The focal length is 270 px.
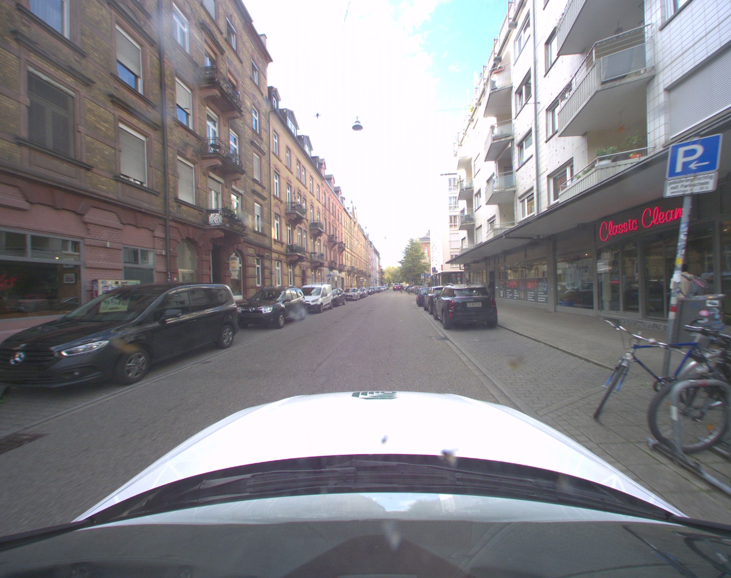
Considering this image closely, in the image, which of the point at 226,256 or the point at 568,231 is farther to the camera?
the point at 226,256

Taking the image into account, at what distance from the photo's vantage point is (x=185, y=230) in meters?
12.2

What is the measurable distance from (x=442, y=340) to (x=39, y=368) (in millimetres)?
7907

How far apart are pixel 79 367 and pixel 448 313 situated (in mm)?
8537

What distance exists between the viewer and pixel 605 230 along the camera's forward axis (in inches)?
348

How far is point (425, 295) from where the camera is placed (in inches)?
799

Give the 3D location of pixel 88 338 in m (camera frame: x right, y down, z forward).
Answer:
(-4.49, 0.81, 4.36)

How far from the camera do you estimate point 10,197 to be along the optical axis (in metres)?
6.80

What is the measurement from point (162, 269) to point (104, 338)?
7.92m

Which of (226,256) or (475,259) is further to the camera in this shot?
(475,259)

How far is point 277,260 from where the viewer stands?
2224 cm

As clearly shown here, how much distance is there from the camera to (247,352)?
6.82m

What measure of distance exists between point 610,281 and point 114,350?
1330 cm

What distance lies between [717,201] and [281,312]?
41.0 ft

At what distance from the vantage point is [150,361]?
5.23 metres

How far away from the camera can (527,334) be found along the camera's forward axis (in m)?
7.69

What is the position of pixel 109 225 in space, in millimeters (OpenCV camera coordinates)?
(-8691, -2050, 9116)

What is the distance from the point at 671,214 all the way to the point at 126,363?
39.8ft

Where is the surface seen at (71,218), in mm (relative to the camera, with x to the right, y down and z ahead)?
(-8888, -2007, 8122)

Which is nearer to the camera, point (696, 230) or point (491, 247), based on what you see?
point (696, 230)

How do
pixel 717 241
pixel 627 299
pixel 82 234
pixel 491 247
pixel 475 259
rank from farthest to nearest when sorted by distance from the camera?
pixel 475 259, pixel 491 247, pixel 627 299, pixel 82 234, pixel 717 241

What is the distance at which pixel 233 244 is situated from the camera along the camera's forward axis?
50.0 ft

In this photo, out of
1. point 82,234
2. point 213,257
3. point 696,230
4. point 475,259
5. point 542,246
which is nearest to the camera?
point 696,230
